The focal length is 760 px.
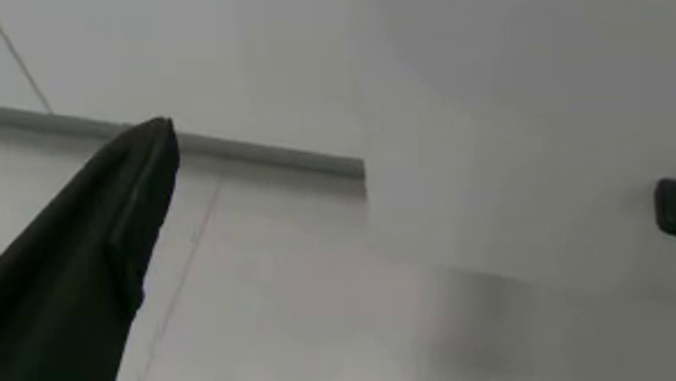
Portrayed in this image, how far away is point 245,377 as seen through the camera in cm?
66.9

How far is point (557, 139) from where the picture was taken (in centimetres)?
32.2

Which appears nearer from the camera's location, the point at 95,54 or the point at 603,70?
the point at 603,70

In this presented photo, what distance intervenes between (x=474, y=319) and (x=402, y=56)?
437mm

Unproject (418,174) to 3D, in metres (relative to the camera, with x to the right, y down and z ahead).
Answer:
(0.040, -0.008, 0.362)

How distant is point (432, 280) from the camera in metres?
0.712

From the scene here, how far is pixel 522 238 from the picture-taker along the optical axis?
0.386 metres

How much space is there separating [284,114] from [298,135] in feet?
0.093

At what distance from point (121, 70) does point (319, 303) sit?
0.278 metres

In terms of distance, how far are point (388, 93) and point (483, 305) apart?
422mm

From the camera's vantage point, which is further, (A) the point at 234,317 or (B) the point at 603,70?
(A) the point at 234,317

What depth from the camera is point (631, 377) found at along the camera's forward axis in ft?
2.134

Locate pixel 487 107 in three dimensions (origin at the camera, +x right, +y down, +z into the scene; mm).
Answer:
(64, -35, 314)

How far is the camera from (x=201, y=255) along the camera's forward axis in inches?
29.23

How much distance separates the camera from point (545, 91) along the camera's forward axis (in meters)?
0.300

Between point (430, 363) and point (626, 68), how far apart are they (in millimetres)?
438

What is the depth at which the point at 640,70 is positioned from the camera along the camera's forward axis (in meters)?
0.279

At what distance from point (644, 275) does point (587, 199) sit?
71 millimetres

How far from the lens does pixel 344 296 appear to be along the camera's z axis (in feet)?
2.322

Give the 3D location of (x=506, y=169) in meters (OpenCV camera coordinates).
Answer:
(0.079, -0.010, 0.345)
